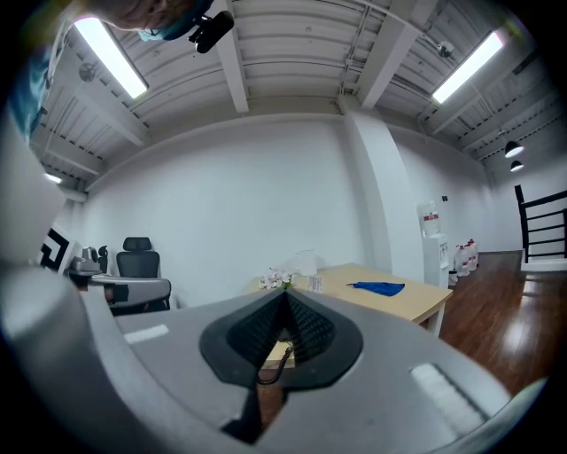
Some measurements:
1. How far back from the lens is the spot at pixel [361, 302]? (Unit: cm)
48.9 centimeters
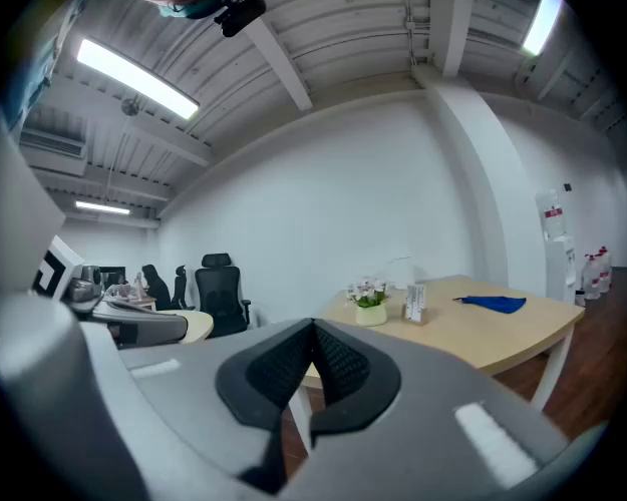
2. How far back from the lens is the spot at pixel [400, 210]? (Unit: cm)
110.0 centimeters
